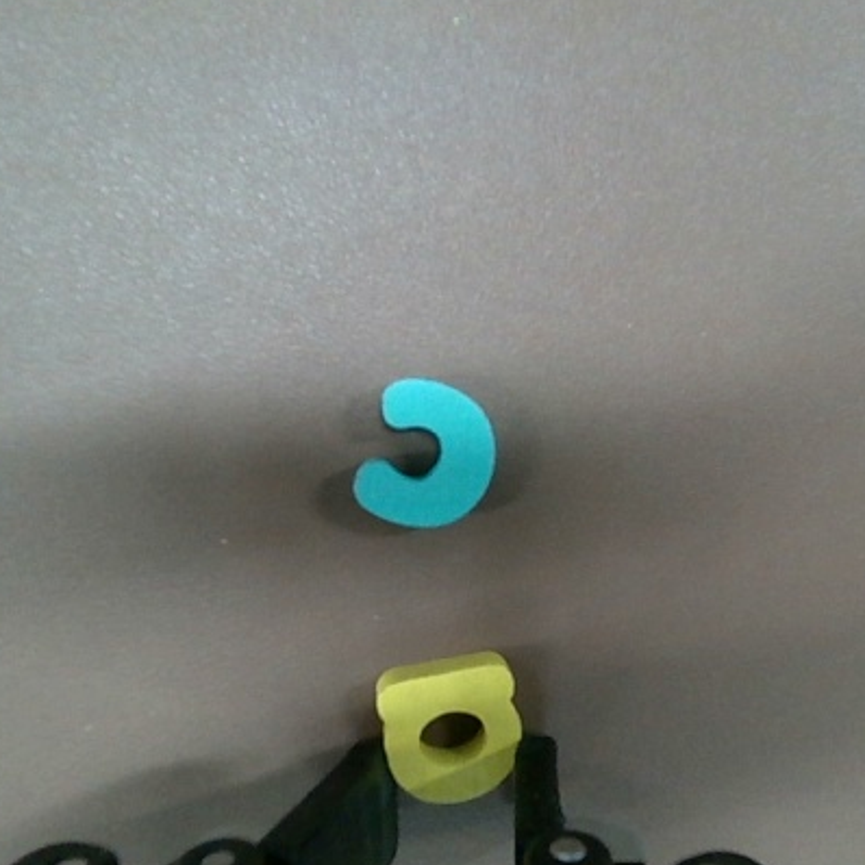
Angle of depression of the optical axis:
82°
